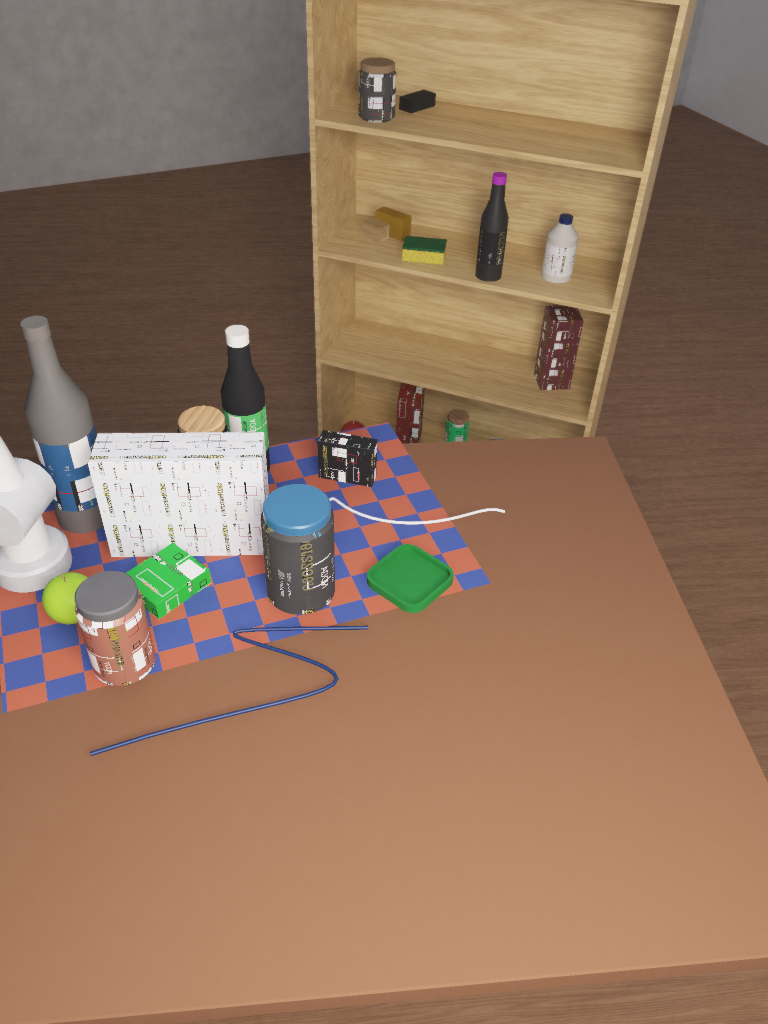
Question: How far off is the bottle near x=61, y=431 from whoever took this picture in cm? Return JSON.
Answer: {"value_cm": 107.1}

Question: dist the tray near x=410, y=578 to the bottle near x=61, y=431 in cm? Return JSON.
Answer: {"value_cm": 47.3}

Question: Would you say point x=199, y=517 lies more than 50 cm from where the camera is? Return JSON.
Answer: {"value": true}

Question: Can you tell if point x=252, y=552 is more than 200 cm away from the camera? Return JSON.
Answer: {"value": false}

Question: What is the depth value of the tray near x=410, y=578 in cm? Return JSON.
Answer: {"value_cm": 113.3}

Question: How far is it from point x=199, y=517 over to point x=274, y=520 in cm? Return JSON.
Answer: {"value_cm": 16.2}

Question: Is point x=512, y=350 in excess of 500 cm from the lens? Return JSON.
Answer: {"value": false}

